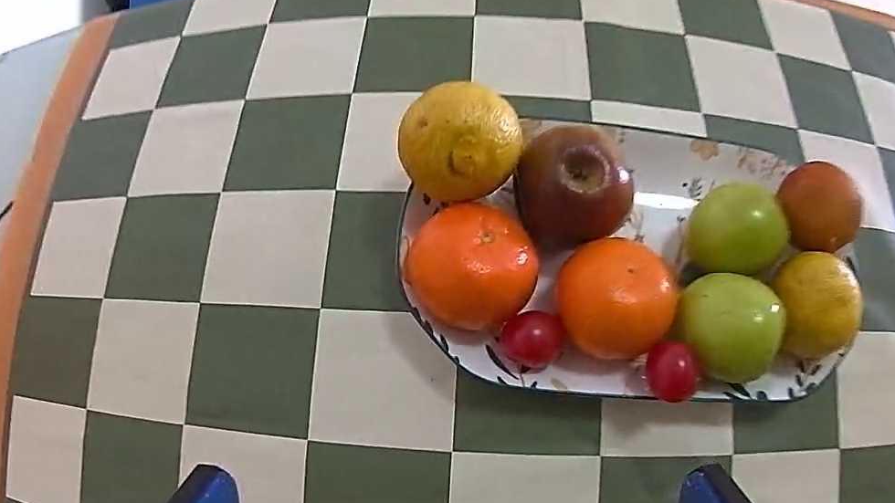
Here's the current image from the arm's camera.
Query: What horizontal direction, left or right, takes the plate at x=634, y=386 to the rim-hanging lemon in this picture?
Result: left
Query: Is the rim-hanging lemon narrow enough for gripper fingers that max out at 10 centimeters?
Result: yes
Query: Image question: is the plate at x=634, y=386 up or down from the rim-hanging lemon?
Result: down
